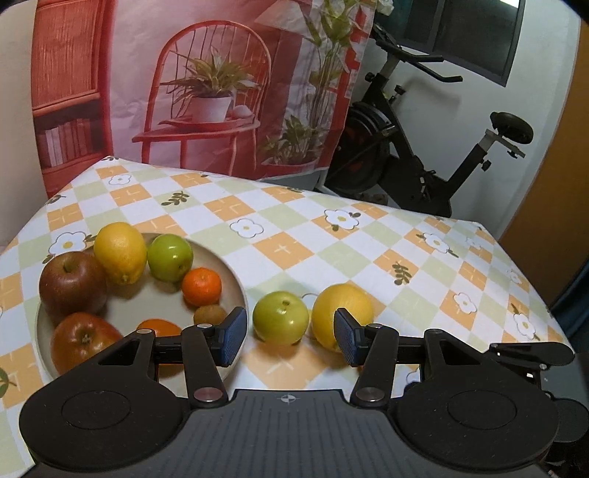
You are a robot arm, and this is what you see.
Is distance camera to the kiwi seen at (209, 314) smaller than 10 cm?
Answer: no
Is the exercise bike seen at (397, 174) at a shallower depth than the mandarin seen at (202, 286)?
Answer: no
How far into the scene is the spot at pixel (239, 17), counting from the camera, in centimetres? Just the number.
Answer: 58.5
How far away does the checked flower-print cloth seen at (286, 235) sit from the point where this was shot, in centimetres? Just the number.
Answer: 36.6
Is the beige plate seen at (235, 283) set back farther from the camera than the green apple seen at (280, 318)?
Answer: yes
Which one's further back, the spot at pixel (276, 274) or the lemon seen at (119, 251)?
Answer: spot at pixel (276, 274)
